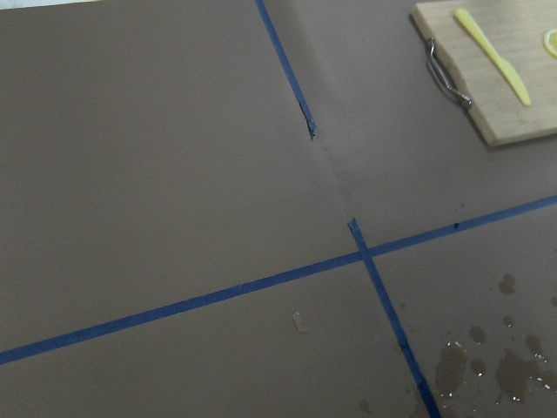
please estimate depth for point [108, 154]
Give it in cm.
42.0
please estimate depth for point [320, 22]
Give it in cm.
54.6
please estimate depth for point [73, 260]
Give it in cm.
37.2
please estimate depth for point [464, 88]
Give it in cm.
51.9
